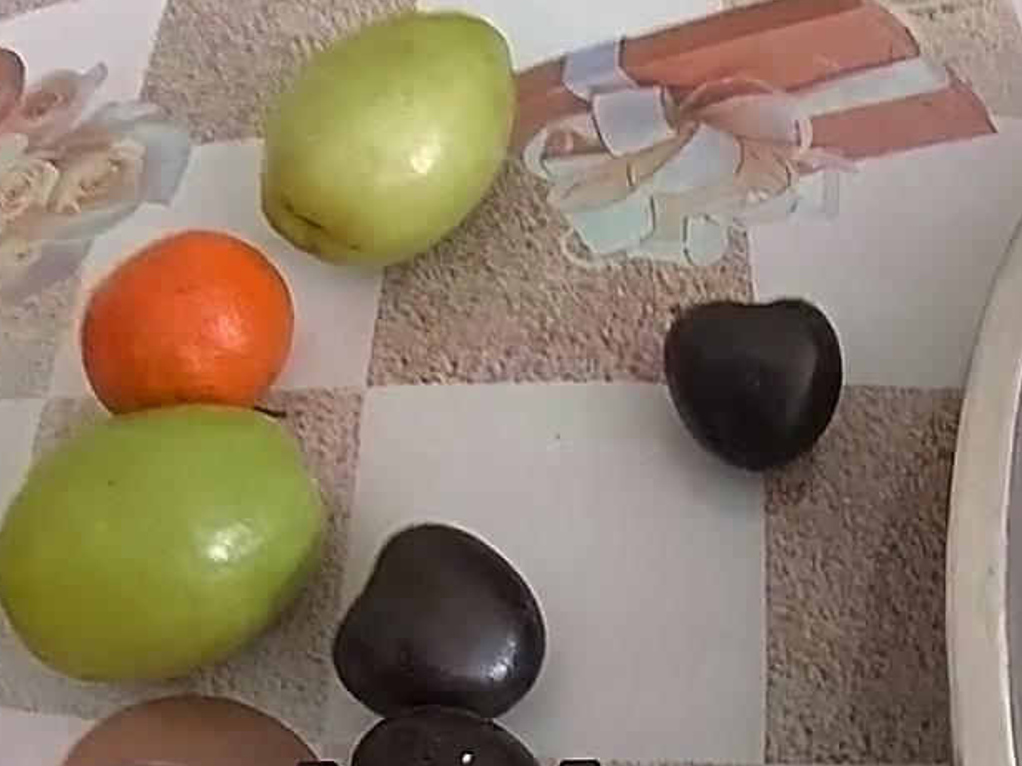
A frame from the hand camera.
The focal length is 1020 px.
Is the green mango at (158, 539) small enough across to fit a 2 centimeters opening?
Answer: no
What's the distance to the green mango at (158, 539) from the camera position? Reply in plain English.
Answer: Relative to the camera, the green mango at (158, 539) sits at a depth of 13.2 centimeters.
